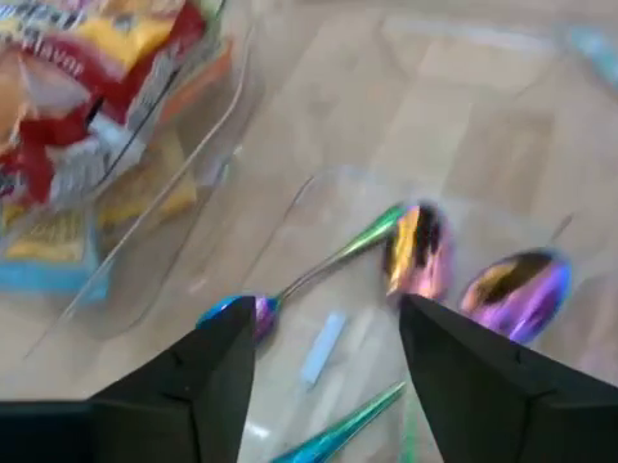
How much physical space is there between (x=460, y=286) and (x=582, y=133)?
0.416 ft

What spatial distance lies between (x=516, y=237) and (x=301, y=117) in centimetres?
16.1

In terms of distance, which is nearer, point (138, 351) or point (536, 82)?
point (138, 351)

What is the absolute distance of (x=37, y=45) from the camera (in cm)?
16.7

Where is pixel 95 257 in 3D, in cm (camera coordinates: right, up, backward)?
(-11.3, -1.4, -21.4)

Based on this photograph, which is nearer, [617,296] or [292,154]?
[617,296]

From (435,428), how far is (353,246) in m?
0.153

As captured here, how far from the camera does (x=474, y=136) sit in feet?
0.874

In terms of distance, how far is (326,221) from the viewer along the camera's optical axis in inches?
9.87

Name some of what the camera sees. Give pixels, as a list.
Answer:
- clear plastic tray (296, 220)

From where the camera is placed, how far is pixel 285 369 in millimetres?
209

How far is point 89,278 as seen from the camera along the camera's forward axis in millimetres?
213

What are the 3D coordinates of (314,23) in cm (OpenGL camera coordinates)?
(0.4, 17.7, -35.5)

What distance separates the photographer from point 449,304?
0.701 feet

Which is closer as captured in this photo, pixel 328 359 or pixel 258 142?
pixel 328 359

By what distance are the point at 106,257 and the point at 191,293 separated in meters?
0.051

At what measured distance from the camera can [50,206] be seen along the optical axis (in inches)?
6.92

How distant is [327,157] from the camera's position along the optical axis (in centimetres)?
27.6
